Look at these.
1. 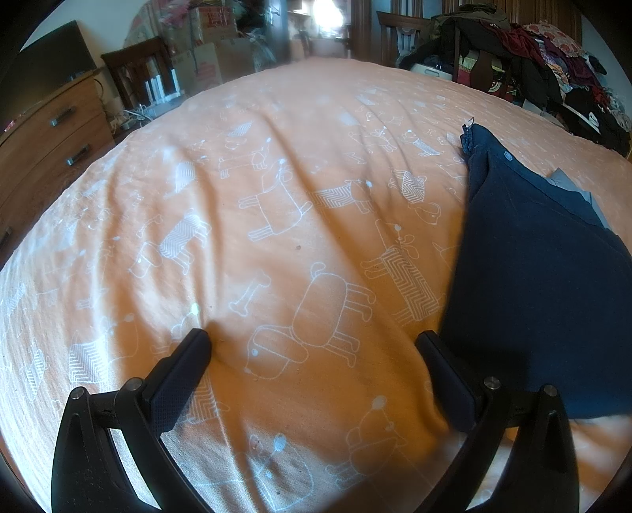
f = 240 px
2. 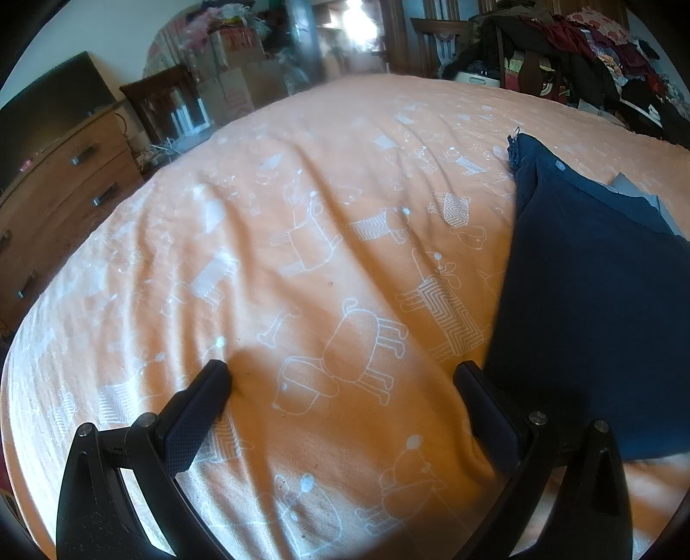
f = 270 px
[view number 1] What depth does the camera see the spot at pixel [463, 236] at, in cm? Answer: 13.1 centimeters
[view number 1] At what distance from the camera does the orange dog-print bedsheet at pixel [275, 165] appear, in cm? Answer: 18.0 centimeters
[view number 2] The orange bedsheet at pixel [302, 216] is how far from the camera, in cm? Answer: 18.0 centimeters
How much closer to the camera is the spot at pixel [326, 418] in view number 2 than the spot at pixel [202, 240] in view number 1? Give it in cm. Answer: 4.2 centimeters
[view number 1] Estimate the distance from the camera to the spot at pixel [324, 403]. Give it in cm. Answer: 8.4 centimeters
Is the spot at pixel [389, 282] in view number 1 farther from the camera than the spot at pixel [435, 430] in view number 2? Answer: Yep
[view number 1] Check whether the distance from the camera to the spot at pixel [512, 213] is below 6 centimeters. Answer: Nope
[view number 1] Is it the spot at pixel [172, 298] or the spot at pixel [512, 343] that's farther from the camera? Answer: The spot at pixel [172, 298]
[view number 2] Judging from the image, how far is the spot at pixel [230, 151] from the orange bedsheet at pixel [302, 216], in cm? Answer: 24.5 centimeters
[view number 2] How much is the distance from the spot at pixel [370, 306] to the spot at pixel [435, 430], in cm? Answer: 6.3 centimeters
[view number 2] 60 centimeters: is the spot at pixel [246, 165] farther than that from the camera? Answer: Nope
